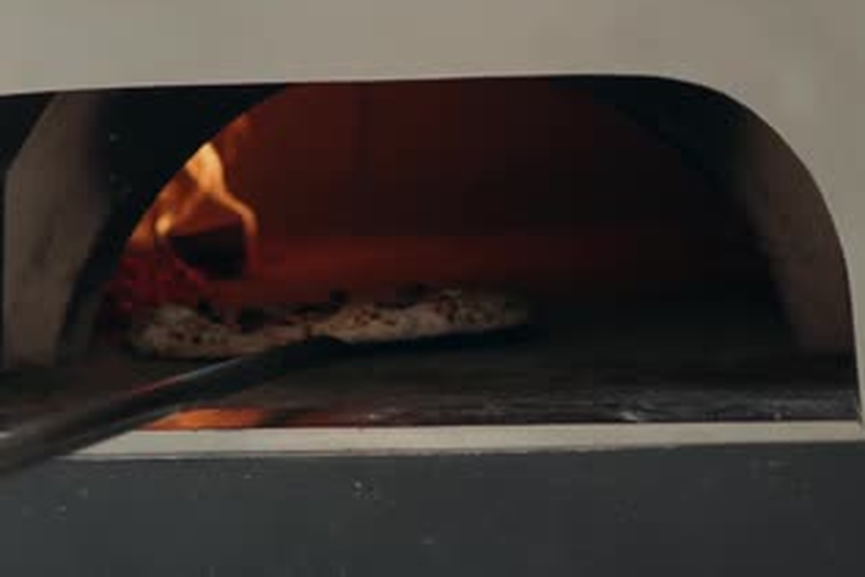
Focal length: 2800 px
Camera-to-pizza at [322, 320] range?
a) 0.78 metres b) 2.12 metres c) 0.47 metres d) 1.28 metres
b)
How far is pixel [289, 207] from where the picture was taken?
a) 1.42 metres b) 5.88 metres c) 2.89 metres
c)
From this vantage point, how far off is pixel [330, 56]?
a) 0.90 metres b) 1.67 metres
b)
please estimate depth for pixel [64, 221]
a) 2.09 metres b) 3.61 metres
a)
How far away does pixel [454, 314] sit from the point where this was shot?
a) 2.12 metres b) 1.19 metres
a)
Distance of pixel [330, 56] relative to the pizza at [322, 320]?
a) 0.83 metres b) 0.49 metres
b)
